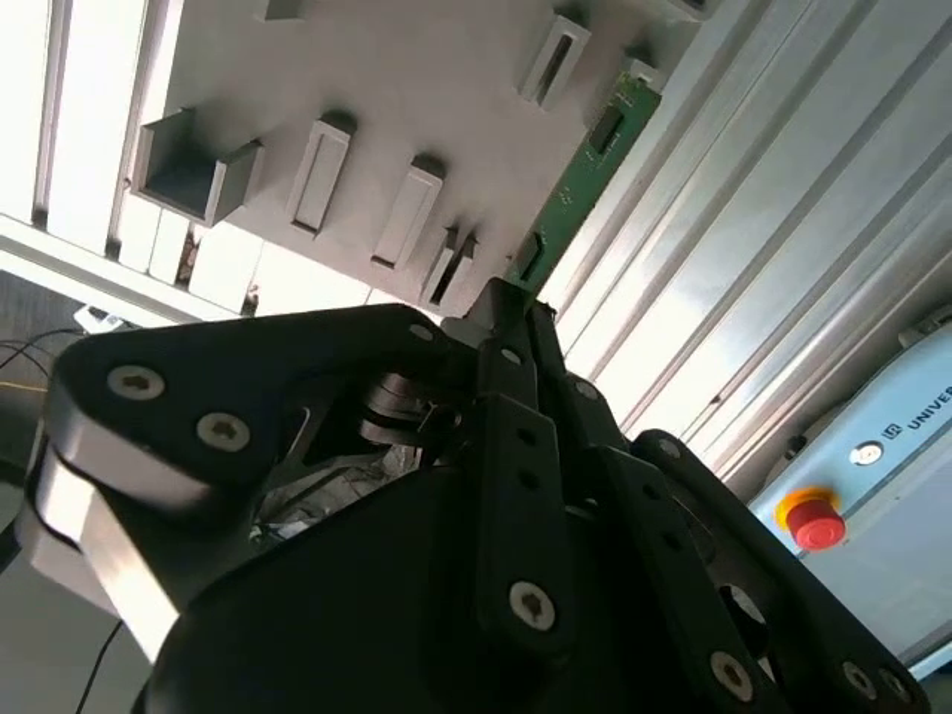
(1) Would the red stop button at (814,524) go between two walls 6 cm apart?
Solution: yes
